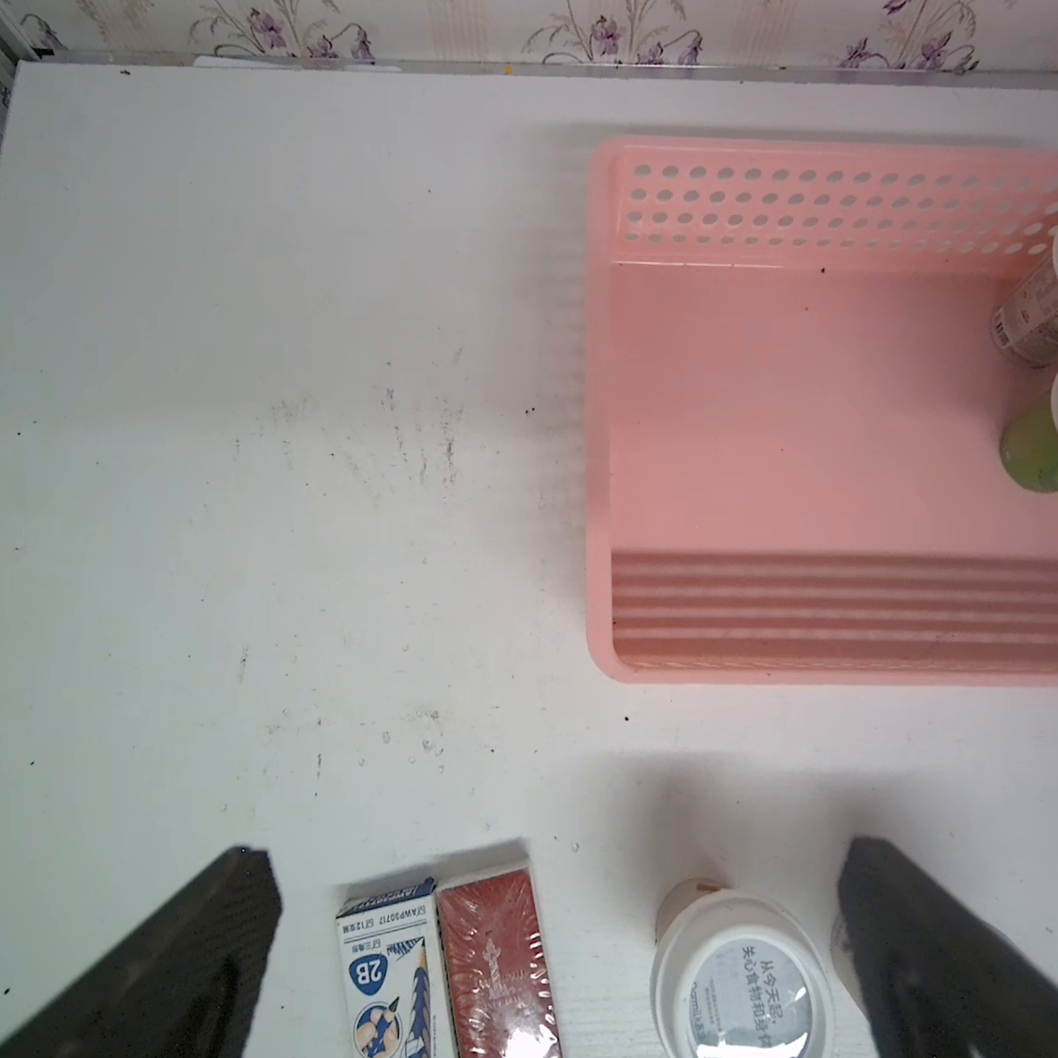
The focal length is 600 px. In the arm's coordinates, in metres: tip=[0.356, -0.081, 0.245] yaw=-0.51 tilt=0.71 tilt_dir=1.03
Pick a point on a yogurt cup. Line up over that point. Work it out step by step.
Yogurt cup: at (741, 994)
Spot straight below the gripper: (549, 743)
Error right in the picture ≈ 0.075 m
Error up in the picture ≈ -0.084 m
Picture right, in the arm's axes = (cos(yaw), sin(yaw)) = (cos(-0.51), sin(-0.51)) = (0.873, -0.488)
Picture up, in the arm's axes = (-sin(yaw), cos(yaw)) = (0.488, 0.873)
Move = error right × picture right + error up × picture up = 0.075 × (0.873, -0.488) + (-0.084) × (0.488, 0.873) = (0.024, -0.110) m
Goal = tip + move = (0.356, -0.081) + (0.024, -0.110) = (0.380, -0.191) m
Length of the move = √(0.024² + (-0.110)²) = 0.113 m
Lined up to begin with (within 0.02 m)? 0.113 ≥ 0.02, so no
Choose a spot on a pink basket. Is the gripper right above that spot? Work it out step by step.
Pink basket: at (818, 539)
Spot straight below the gripper: (549, 743)
Error right in the picture ≈ 0.155 m
Error up in the picture ≈ 0.103 m
Picture right, in the arm's axes = (cos(yaw), sin(yaw)) = (cos(-0.51), sin(-0.51)) = (0.873, -0.488)
Picture up, in the arm's axes = (-sin(yaw), cos(yaw)) = (0.488, 0.873)
Move = error right × picture right + error up × picture up = 0.155 × (0.873, -0.488) + 0.103 × (0.488, 0.873) = (0.186, 0.014) m
Goal = tip + move = (0.356, -0.081) + (0.186, 0.014) = (0.542, -0.067) m
Length of the move = √(0.186² + 0.014²) = 0.187 m
Lined up (within 0.02 m)? 0.187 ≥ 0.02, so no
